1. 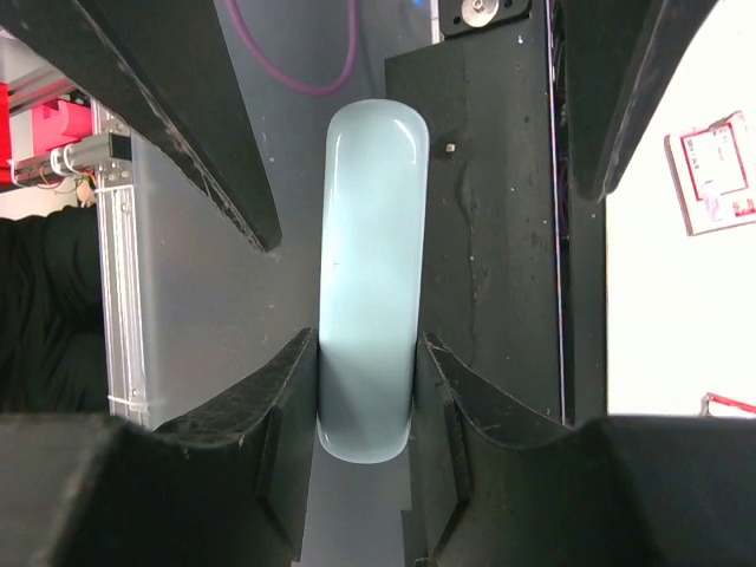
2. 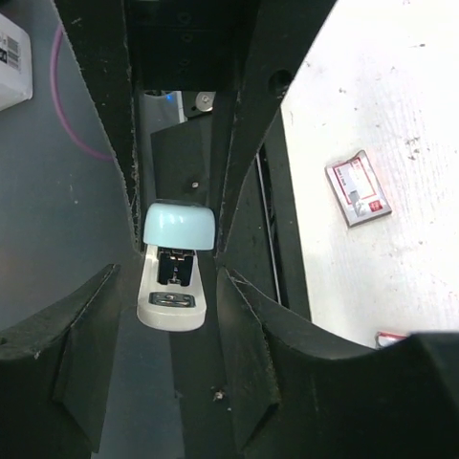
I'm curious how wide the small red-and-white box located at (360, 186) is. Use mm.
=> 40
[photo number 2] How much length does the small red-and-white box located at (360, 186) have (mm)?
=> 63
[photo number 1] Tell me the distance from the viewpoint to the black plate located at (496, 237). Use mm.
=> 362
